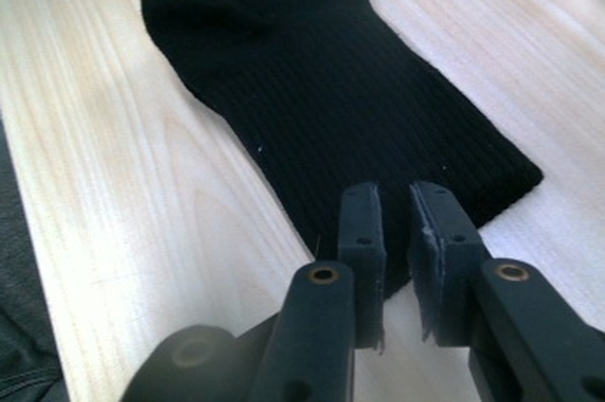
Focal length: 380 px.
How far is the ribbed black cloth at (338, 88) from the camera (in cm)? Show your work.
True size ≈ 7.5 cm
Opposite edges: (251, 154), (400, 42)
Apparent size = √((400 − 251)² + (154 − 42)²) = 186 px
Distance from the camera = focal length × true size / apparent size = 380 × 7.5 / 186 = 15.3 cm
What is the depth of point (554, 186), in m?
0.129
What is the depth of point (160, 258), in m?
0.144
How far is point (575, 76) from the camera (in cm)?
14.2
